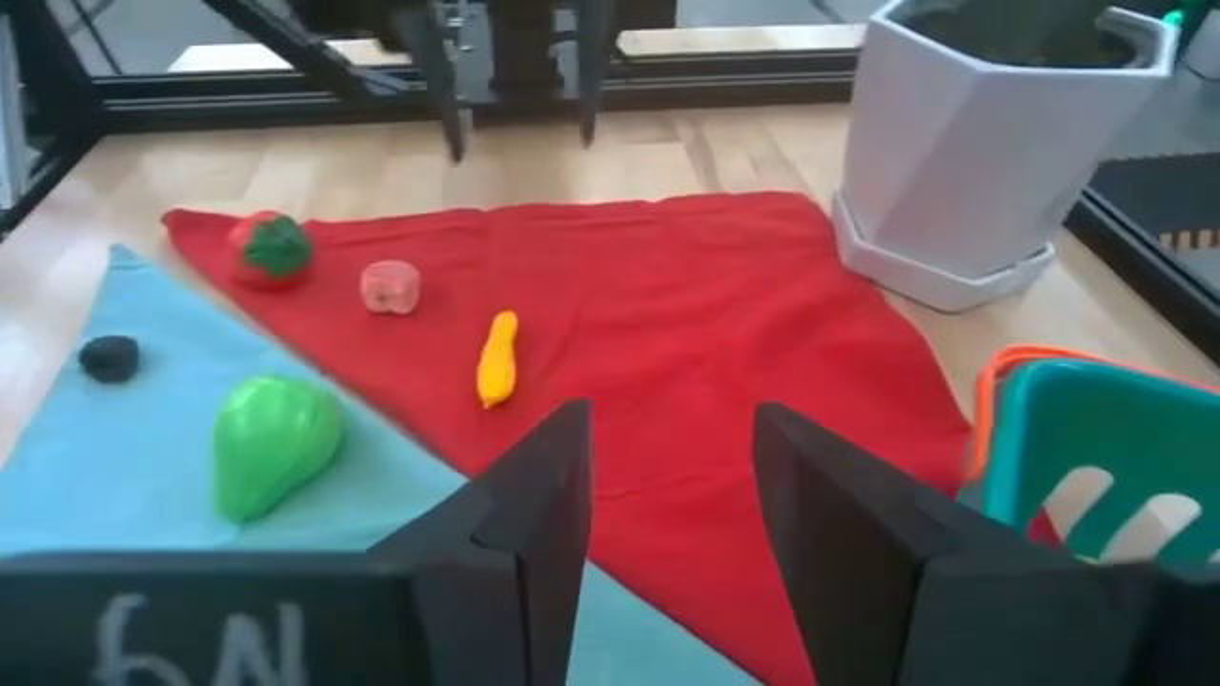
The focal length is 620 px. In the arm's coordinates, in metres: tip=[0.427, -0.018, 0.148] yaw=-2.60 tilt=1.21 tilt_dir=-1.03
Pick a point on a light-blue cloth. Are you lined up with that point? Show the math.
Light-blue cloth: at (107, 469)
Where the gripper would land, going straight down: below the image
Offset right in the image ≈ -0.238 m
Offset up in the image ≈ 0.100 m
Image right, in the arm's axes = (cos(yaw), sin(yaw)) = (cos(-2.60), sin(-2.60)) = (-0.857, -0.516)
Image up, in the arm's axes = (-sin(yaw), cos(yaw)) = (0.516, -0.857)
Move = offset right · image right + offset up · image up = -0.238 · (-0.857, -0.516) + 0.100 · (0.516, -0.857) = (0.256, 0.037) m
New position = tip + move = (0.427, -0.018) + (0.256, 0.037) = (0.683, 0.019) m
Distance to move = √(0.256² + 0.037²) = 0.259 m
Lined up (within 0.02 m)? 0.259 ≥ 0.02, so no
